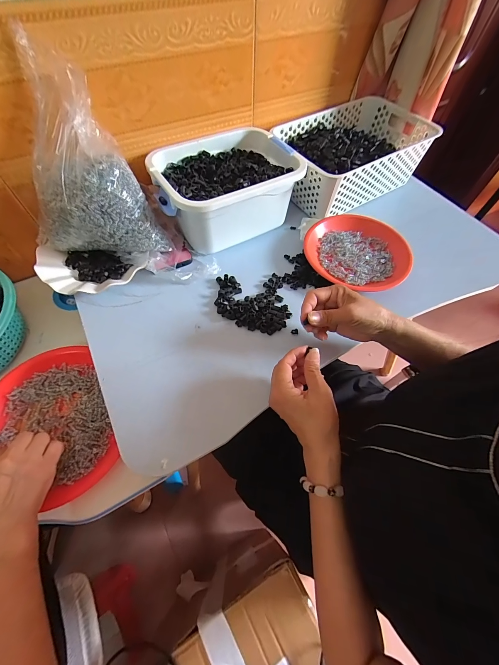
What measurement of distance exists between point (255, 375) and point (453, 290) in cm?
47.5

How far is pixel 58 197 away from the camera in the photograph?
0.379 m

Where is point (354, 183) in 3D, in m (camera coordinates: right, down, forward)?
(0.197, -0.279, 0.503)

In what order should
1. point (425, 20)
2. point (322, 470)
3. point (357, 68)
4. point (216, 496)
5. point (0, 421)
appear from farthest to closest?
1. point (216, 496)
2. point (357, 68)
3. point (425, 20)
4. point (0, 421)
5. point (322, 470)

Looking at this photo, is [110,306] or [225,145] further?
[225,145]

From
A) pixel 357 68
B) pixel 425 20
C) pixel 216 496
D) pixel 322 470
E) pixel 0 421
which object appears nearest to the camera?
pixel 322 470

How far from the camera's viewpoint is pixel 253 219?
49.7 centimetres

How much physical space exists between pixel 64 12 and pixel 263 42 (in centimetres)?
29.2

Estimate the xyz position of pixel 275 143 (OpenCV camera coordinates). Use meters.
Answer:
(0.049, -0.360, 0.509)

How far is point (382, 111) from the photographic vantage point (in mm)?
592

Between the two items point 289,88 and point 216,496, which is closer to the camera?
point 289,88

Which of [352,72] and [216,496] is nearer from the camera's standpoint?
[352,72]

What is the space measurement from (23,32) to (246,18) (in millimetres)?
311

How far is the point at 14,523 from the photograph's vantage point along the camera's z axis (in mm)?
279

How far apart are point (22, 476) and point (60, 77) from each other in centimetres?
49.6

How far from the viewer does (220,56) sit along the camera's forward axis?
1.420 ft

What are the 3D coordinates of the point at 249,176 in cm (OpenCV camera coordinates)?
(0.0, -27.1, 46.6)

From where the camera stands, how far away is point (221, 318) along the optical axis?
442 millimetres

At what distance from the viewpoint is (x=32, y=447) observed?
341 millimetres

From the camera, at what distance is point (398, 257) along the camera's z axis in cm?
50.1

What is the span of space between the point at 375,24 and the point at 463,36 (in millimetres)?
151

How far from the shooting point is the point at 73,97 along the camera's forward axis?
1.188 ft

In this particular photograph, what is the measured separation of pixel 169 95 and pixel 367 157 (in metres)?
0.386
